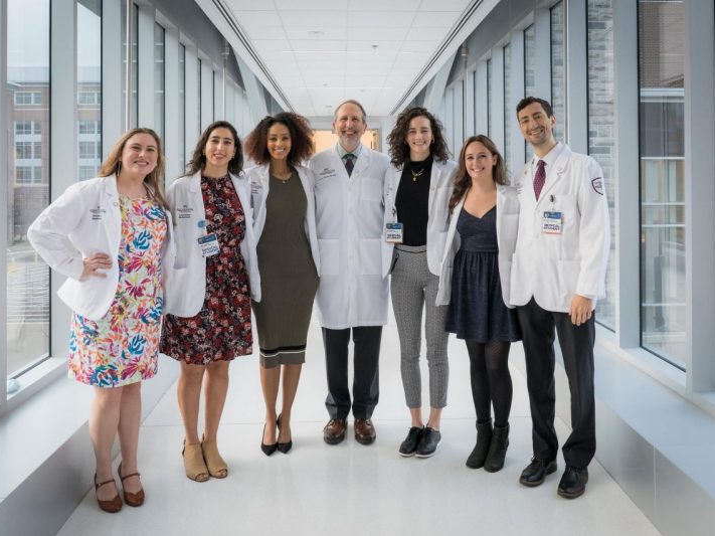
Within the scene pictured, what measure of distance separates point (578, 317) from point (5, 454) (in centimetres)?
241

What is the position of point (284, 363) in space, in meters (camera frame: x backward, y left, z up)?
(-3.45, 0.40, -0.52)

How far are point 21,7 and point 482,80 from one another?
573 cm

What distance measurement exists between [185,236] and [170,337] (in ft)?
1.60

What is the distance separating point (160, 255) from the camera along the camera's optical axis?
286 cm

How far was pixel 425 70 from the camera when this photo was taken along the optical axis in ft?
31.8

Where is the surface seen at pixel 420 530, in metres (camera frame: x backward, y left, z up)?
(-2.63, -0.26, -1.08)

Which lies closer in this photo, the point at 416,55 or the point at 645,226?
the point at 645,226

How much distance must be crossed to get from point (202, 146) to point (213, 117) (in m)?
5.92

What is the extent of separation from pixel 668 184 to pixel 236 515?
9.77 ft

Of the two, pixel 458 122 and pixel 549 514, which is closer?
pixel 549 514

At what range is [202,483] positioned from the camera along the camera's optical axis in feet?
10.1

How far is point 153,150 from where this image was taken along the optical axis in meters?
2.80

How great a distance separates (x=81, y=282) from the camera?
2554mm

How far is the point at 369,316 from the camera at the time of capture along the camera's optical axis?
350 cm

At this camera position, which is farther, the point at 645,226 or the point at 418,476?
the point at 645,226

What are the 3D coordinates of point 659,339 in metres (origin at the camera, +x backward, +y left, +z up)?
(-3.98, -1.86, -0.44)

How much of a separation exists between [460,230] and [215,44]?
5.54m

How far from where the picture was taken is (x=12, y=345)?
348cm

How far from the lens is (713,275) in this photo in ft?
10.1

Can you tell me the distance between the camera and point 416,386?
3.49m

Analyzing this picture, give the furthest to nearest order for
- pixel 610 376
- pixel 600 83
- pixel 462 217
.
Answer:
pixel 600 83 → pixel 610 376 → pixel 462 217

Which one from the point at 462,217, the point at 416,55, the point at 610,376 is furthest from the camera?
the point at 416,55
